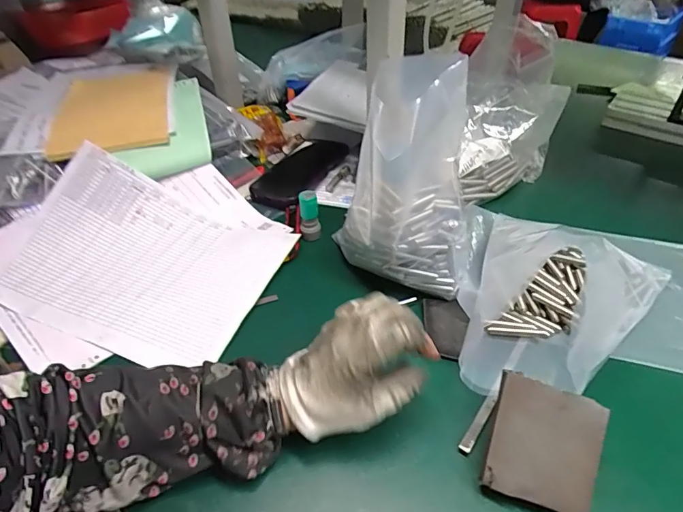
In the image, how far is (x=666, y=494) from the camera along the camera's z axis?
0.32m

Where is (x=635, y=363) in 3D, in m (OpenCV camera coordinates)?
(0.264, 0.096, 0.405)

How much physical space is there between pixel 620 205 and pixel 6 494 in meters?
0.84

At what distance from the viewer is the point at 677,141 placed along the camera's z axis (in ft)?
2.31

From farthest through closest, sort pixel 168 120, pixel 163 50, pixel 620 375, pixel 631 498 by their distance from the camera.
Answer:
pixel 163 50
pixel 168 120
pixel 620 375
pixel 631 498

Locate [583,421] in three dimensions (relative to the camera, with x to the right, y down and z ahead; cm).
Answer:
(16.5, 11.3, 30.8)

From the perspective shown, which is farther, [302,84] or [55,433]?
[302,84]

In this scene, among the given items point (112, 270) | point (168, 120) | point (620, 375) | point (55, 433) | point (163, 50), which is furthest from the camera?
point (163, 50)

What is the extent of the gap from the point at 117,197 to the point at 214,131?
0.573ft

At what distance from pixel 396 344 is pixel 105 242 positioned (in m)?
0.40

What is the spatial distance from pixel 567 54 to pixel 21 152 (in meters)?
1.01

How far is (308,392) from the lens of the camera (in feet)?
1.07

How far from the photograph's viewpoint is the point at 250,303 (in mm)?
470

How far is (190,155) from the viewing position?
615 millimetres

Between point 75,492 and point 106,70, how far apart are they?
711 mm

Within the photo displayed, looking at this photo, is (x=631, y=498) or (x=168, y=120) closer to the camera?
(x=631, y=498)

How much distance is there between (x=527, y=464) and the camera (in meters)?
0.31

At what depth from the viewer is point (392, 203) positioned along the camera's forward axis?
457 millimetres

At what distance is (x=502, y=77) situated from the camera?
2.025 feet

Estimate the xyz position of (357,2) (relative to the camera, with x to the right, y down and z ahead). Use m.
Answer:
(0.030, -0.483, 0.857)

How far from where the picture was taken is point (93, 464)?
31.0cm

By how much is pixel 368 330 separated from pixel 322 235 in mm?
252
